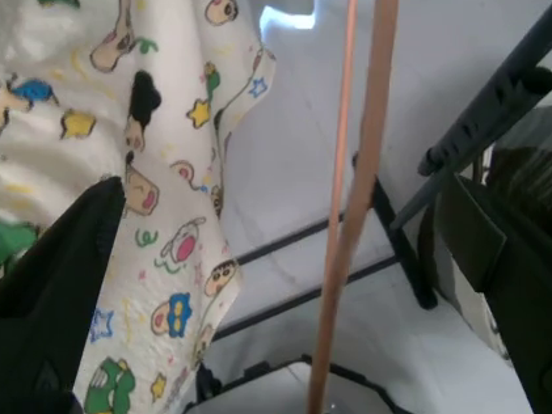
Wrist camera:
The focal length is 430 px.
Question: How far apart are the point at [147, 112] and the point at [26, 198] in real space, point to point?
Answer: Approx. 14.6 cm.

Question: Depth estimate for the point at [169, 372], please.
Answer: Approx. 38.6 cm.

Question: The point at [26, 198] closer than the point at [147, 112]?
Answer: Yes.

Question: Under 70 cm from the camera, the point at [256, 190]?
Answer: No.

